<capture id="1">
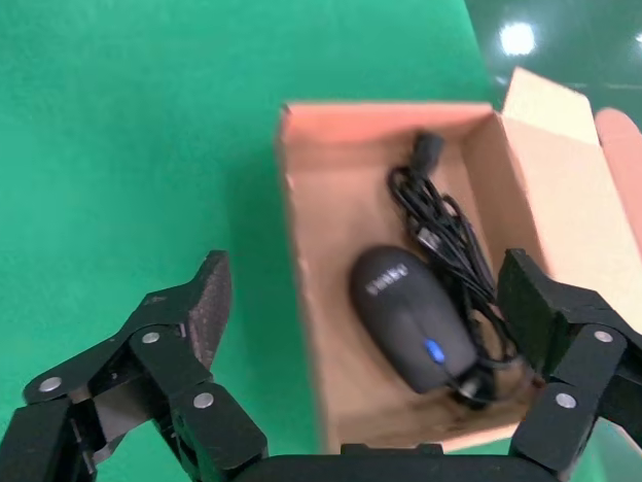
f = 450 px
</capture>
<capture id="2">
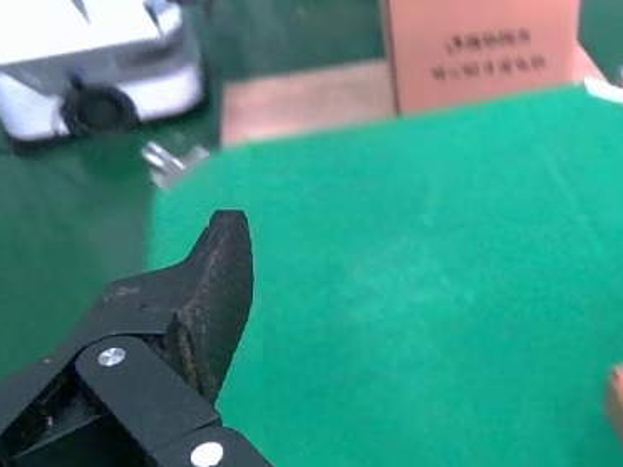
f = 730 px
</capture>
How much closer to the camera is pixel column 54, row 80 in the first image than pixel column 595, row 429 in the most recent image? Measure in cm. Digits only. 20.6
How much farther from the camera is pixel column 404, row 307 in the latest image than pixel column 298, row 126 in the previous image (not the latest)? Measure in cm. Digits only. 35.5
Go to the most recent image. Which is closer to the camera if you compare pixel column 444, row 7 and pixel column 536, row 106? pixel column 536, row 106
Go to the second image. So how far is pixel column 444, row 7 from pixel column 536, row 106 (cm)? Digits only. 64.1
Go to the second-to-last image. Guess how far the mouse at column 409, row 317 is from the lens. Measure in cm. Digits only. 29.1
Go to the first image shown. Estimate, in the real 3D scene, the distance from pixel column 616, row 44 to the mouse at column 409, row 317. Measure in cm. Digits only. 45.5
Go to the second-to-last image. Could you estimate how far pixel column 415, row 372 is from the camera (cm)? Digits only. 29.1
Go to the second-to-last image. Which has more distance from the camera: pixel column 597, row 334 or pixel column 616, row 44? pixel column 616, row 44
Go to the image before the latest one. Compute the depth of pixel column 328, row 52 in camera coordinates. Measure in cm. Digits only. 39.9
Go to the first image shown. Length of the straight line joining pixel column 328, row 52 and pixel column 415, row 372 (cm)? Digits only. 28.1
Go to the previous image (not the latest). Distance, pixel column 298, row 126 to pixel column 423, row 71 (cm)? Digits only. 17.2
